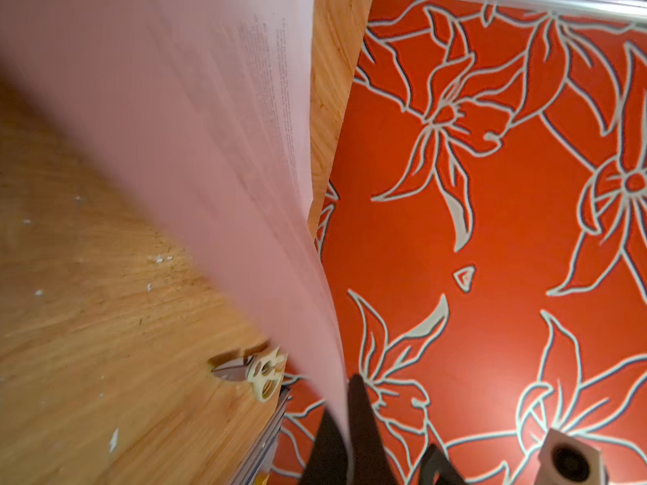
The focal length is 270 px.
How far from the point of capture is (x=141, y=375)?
165mm

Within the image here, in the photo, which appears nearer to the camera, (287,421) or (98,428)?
(98,428)

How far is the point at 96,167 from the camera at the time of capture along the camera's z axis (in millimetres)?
111

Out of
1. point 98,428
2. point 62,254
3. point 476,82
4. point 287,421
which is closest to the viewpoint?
point 62,254

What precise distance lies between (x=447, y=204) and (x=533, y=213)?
0.442 feet

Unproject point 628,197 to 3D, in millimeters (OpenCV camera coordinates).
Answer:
(469, -65, 377)

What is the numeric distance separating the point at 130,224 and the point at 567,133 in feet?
1.852

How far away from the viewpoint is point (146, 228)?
0.140 m

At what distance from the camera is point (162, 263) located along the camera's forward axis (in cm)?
15.6

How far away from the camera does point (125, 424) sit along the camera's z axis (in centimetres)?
16.3

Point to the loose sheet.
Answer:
[202, 146]

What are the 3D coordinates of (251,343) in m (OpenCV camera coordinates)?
(-0.075, 0.100, 0.302)

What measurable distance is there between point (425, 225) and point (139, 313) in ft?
1.371

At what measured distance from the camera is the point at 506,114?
41.7 centimetres

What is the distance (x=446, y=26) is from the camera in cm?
43.6

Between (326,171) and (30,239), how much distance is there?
323 millimetres

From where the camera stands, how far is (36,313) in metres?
0.108

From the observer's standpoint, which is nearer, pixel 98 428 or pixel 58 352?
pixel 58 352
